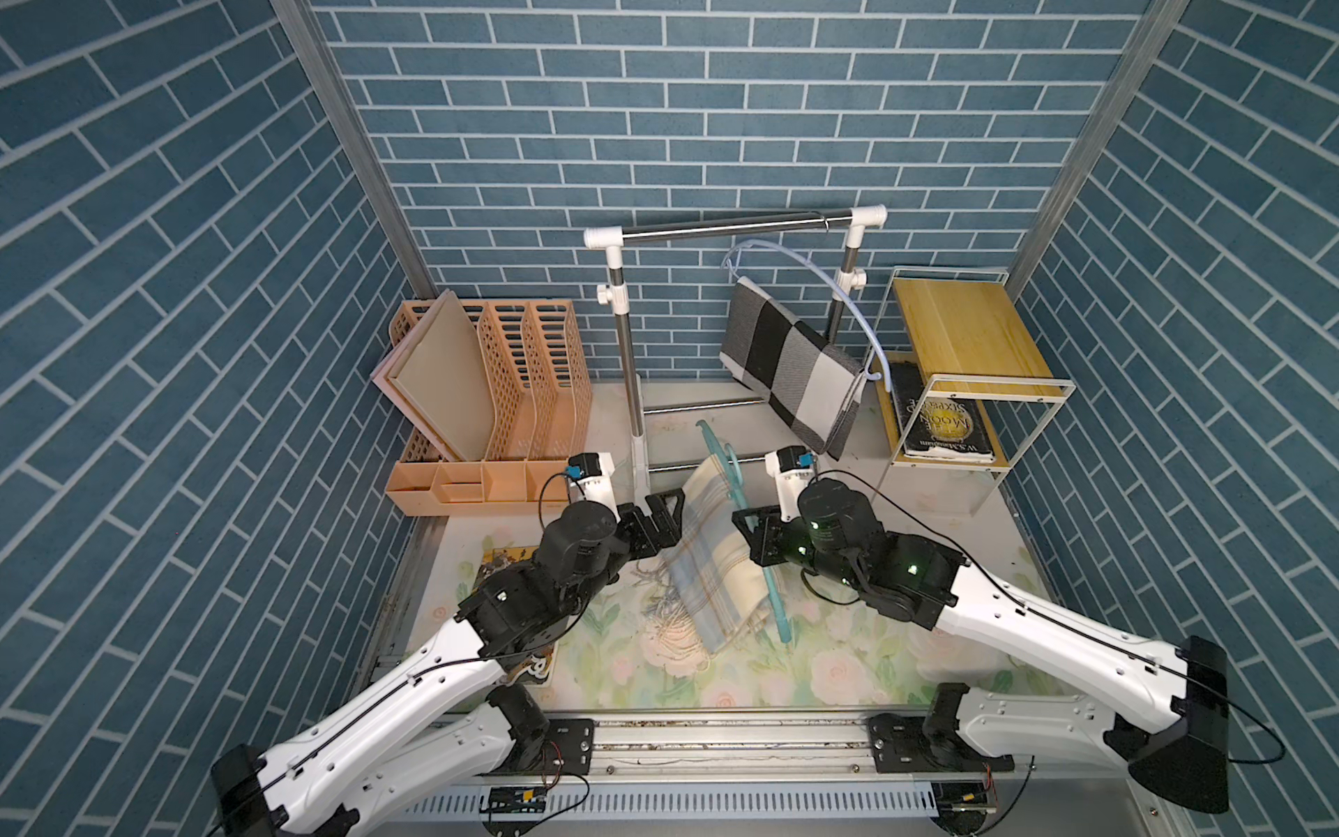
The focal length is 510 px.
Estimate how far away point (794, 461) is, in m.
0.631
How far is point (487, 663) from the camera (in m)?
0.467
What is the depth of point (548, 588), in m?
0.524
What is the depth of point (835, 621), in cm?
87.9
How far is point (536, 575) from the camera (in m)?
0.535
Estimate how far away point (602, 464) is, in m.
0.633
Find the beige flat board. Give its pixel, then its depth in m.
(445, 386), 1.005 m
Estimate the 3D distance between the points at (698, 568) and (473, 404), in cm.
55.8
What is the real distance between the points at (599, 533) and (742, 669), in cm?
46.0
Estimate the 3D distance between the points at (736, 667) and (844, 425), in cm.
44.9
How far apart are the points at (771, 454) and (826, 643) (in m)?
0.401
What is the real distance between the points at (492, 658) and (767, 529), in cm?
32.0
